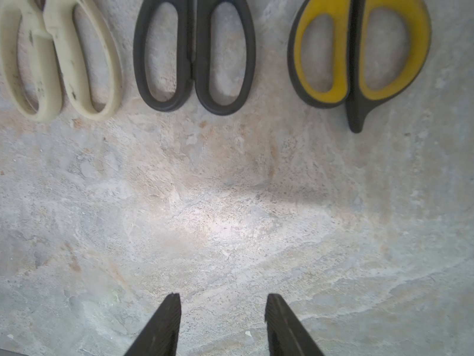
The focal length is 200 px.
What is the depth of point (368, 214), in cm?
13.6
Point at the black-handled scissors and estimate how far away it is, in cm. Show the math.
Pixel: (190, 71)
Opposite edges: (133, 57), (255, 57)
Size in the image = 255 - 133 = 122 px
Real size: about 7.3 cm
Depth = focal length * real size / size in the image = 200 * 7.3 / 122 = 12.0 cm
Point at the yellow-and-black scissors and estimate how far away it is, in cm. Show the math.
Pixel: (348, 12)
Opposite edges: (288, 66), (422, 66)
Size in the image = 422 - 288 = 134 px
Real size: about 6.7 cm
Depth = focal length * real size / size in the image = 200 * 6.7 / 134 = 10.0 cm
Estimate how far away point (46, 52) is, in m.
0.131
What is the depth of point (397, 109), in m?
0.116
